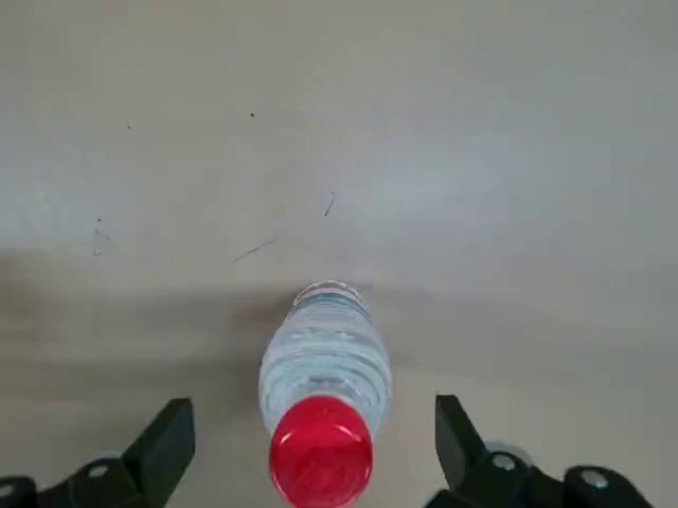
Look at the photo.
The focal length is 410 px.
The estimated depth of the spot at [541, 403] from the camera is 33.8 centimetres.
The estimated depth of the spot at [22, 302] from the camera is 33.6 centimetres.
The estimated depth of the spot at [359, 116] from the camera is 32.8 centimetres.
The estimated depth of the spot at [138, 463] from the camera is 10.6 centimetres.
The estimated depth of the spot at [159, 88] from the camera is 32.7 centimetres.
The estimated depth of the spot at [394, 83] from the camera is 32.6 centimetres.
